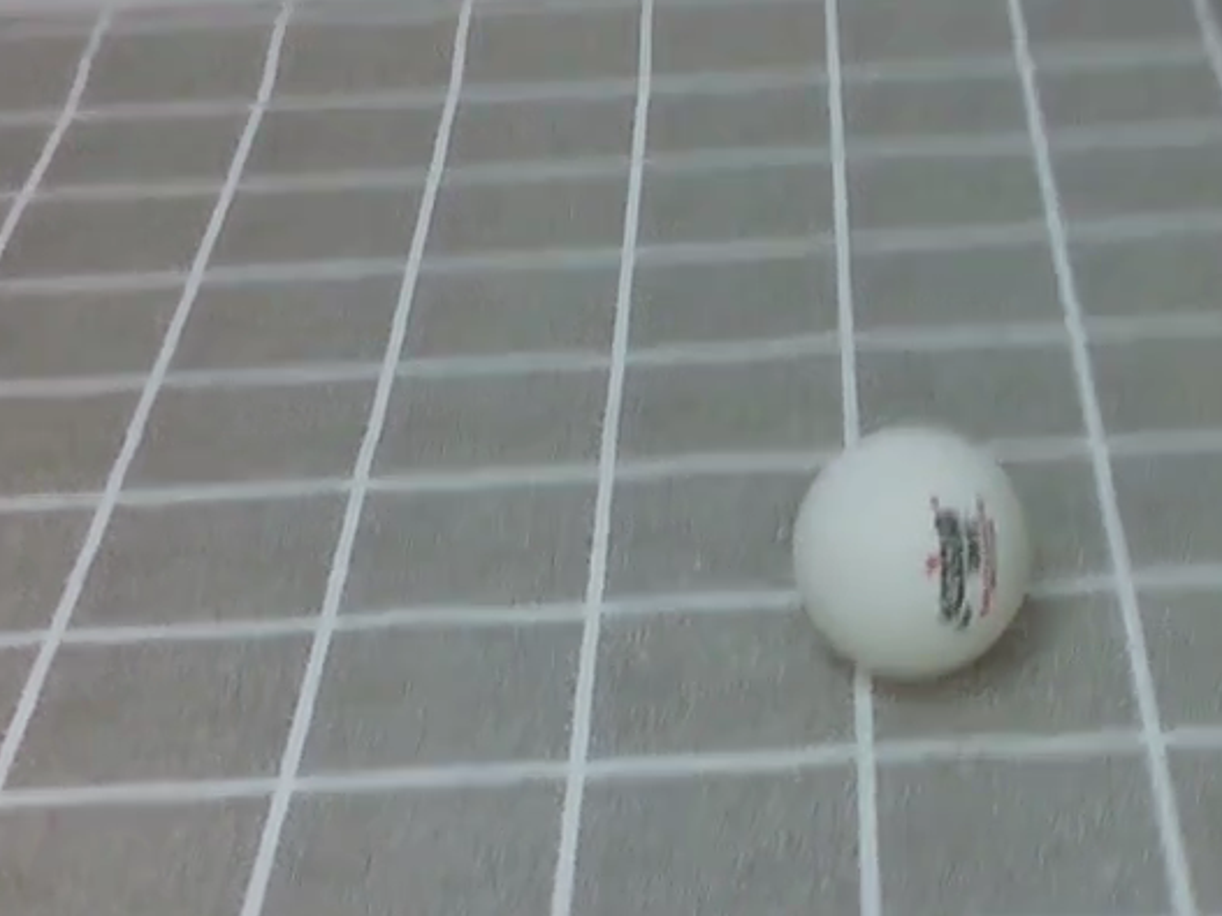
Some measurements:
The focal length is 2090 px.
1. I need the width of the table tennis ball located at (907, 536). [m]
Just about 0.040 m.
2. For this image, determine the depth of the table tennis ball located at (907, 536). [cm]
34.1 cm from the camera.
